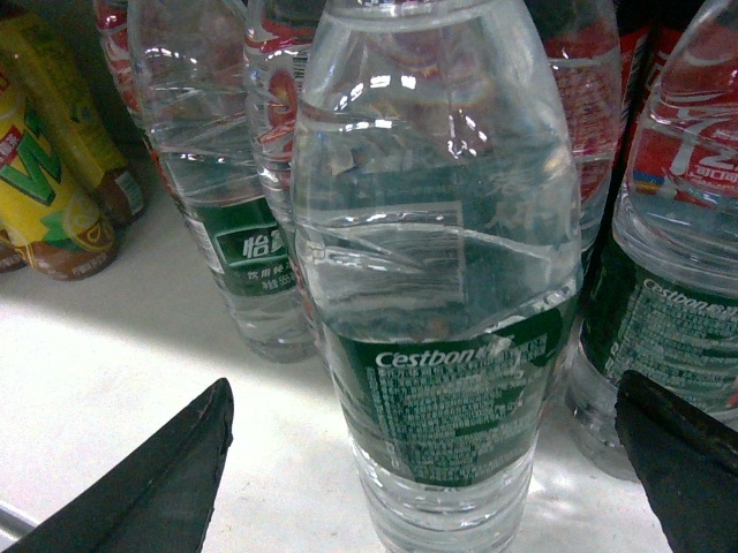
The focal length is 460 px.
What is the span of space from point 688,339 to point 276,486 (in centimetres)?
18.6

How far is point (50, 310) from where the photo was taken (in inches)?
13.65

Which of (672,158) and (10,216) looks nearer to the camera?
(672,158)

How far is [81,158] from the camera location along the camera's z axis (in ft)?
1.164

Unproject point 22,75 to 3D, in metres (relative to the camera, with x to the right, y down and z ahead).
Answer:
(-0.233, -0.139, 0.302)

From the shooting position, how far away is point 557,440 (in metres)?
0.221

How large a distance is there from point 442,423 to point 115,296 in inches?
13.02

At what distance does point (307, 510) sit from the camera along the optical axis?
0.700ft

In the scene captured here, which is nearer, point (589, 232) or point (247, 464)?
point (589, 232)

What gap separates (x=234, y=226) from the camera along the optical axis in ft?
0.685

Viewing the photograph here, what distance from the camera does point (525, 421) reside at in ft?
0.337

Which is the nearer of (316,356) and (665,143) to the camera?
(665,143)

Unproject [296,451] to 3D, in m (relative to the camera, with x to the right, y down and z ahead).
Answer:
(-0.041, 0.085, 0.237)

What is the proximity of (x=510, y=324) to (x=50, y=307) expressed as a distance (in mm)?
383

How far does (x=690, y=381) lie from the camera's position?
0.148 meters

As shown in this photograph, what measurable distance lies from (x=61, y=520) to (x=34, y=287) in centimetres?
38.9

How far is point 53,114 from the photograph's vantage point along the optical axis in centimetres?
32.7
